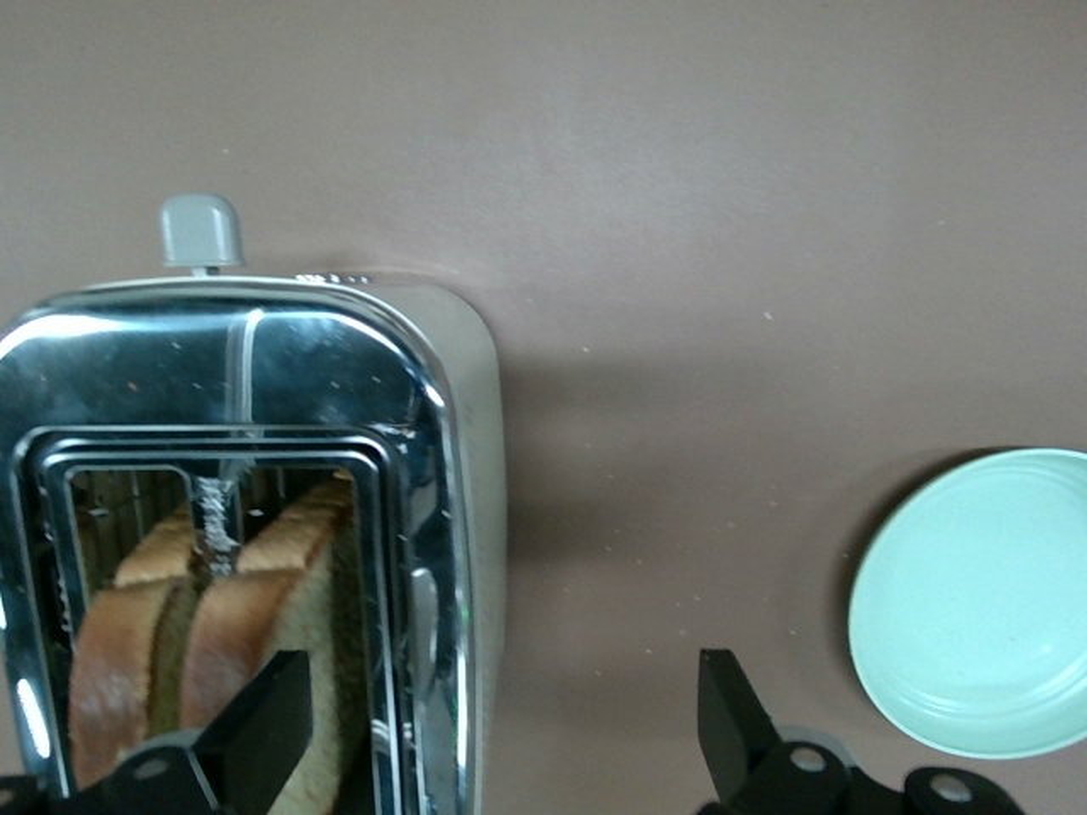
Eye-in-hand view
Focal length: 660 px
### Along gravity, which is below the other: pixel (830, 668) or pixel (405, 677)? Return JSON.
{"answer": "pixel (830, 668)"}

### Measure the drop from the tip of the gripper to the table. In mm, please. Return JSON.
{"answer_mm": 228}

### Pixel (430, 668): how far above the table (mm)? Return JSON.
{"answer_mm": 180}

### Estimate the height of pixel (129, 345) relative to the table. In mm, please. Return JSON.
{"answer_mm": 184}

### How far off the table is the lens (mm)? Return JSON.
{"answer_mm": 377}

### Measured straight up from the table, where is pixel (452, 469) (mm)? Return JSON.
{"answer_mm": 177}

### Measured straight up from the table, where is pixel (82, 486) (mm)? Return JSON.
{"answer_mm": 178}

